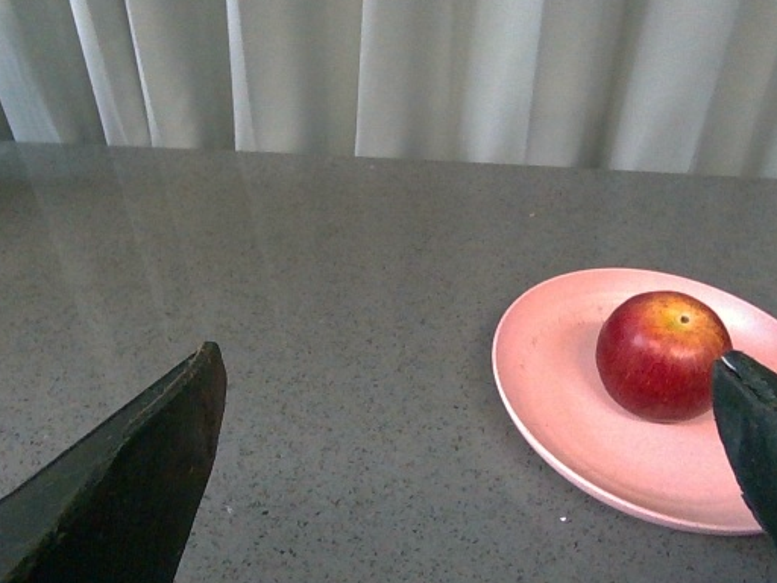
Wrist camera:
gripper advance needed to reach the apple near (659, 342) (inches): 8
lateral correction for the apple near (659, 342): right
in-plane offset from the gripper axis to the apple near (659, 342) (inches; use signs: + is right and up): [6, -6]
